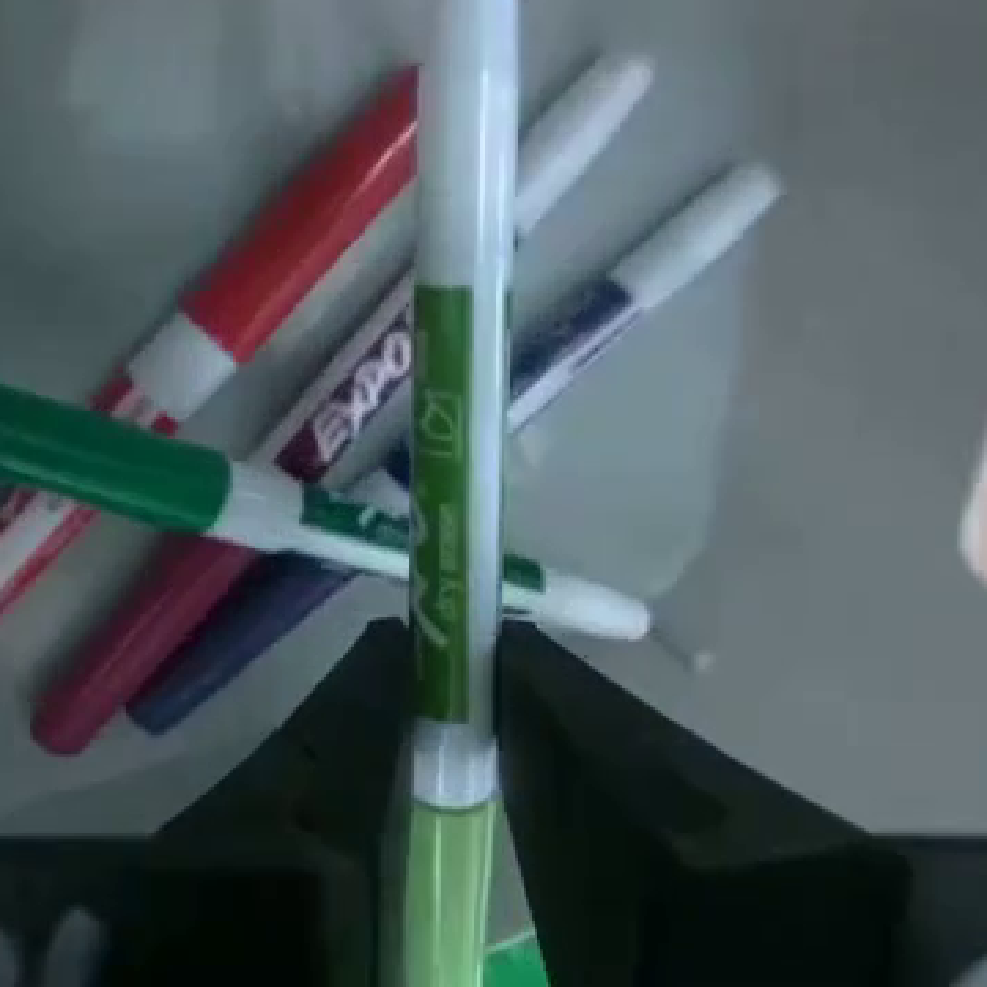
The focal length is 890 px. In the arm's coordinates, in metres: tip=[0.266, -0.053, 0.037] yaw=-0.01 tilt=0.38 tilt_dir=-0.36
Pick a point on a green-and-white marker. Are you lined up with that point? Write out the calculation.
Green-and-white marker: at (440, 412)
Where the gripper would land: (366, 527)
Error right in the picture ≈ -0.004 m
Error up in the picture ≈ 0.032 m
Picture right, in the arm's axes = (cos(yaw), sin(yaw)) = (cos(-0.01), sin(-0.01)) = (1.000, -0.010)
Picture up, in the arm's axes = (-sin(yaw), cos(yaw)) = (0.010, 1.000)
Move = error right × picture right + error up × picture up = -0.004 × (1.000, -0.010) + 0.032 × (0.010, 1.000) = (-0.004, 0.032) m
New position = tip + move = (0.266, -0.053) + (-0.004, 0.032) = (0.262, -0.021) m
Length of the move = √((-0.004)² + 0.032²) = 0.032 m
Lined up (within 0.02 m)? 0.032 ≥ 0.02, so no
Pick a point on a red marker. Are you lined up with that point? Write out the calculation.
Red marker: at (286, 231)
Where the gripper would land: (366, 527)
Error right in the picture ≈ -0.006 m
Error up in the picture ≈ 0.041 m
Picture right, in the arm's axes = (cos(yaw), sin(yaw)) = (cos(-0.01), sin(-0.01)) = (1.000, -0.010)
Picture up, in the arm's axes = (-sin(yaw), cos(yaw)) = (0.010, 1.000)
Move = error right × picture right + error up × picture up = -0.006 × (1.000, -0.010) + 0.041 × (0.010, 1.000) = (-0.006, 0.041) m
New position = tip + move = (0.266, -0.053) + (-0.006, 0.041) = (0.260, -0.012) m
Length of the move = √((-0.006)² + 0.041²) = 0.041 m
Lined up (within 0.02 m)? 0.041 ≥ 0.02, so no
